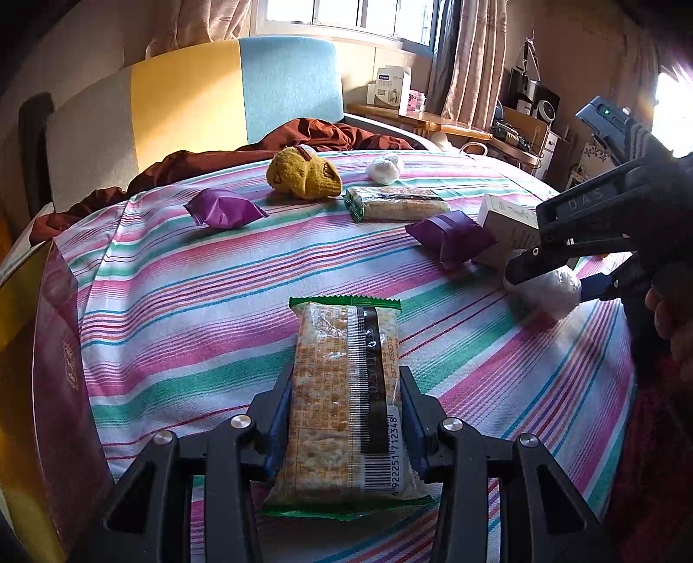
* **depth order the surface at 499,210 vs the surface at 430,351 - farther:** surface at 499,210
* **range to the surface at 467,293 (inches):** 6.9
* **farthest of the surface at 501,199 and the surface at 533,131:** surface at 533,131
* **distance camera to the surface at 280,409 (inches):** 3.3
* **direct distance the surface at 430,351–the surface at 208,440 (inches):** 4.6
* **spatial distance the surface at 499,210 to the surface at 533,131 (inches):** 83.3
